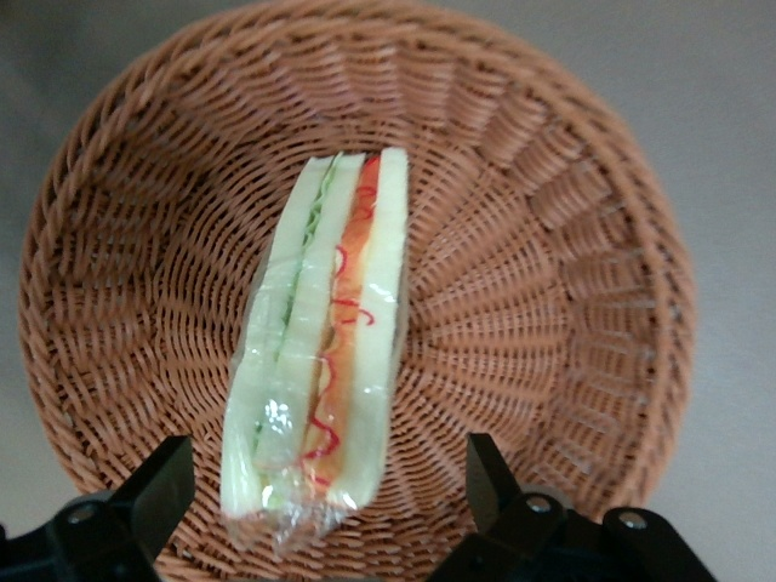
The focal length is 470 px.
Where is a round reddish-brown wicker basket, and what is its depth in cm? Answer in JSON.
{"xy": [570, 279], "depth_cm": 22.2}
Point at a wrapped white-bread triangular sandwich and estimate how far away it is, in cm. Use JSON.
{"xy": [321, 365], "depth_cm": 15.0}
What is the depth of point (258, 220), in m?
0.232
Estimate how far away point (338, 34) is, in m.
0.176
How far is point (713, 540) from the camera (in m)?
0.267
